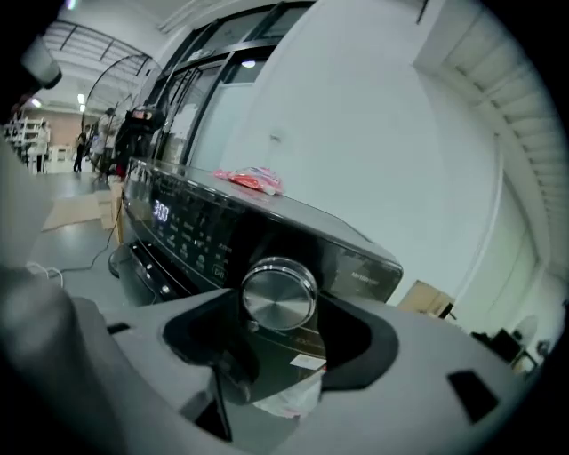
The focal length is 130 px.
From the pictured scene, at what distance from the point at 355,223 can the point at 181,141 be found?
234.2 centimetres

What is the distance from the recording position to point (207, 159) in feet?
4.669

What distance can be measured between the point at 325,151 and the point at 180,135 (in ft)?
6.800

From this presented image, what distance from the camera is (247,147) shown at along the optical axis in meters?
0.898

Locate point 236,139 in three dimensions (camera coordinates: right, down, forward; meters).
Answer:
(-0.338, -0.682, 0.909)

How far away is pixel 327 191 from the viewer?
2.602ft

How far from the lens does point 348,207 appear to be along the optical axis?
0.772 m

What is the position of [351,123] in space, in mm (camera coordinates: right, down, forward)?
(452, -660, 669)

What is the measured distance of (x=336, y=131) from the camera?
708 mm

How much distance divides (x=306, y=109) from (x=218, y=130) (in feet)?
3.747

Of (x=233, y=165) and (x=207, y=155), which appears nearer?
(x=233, y=165)

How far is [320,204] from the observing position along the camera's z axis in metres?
0.818

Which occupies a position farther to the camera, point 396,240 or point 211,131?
point 211,131

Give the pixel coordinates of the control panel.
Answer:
[192,234]

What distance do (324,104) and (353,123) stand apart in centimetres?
23.6

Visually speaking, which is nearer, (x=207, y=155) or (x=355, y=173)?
(x=355, y=173)

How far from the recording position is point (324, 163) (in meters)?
0.768

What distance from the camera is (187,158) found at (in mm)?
1451
